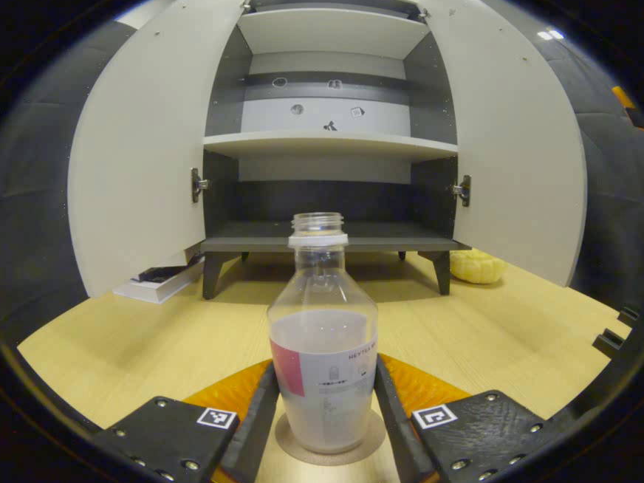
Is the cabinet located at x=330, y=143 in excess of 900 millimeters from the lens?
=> No.
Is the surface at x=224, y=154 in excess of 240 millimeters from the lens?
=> Yes.
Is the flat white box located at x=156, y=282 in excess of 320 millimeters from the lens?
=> Yes.
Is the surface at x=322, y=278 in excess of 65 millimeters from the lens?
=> Yes.
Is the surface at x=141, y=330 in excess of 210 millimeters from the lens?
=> Yes.
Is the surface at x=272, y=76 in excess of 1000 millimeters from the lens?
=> No.
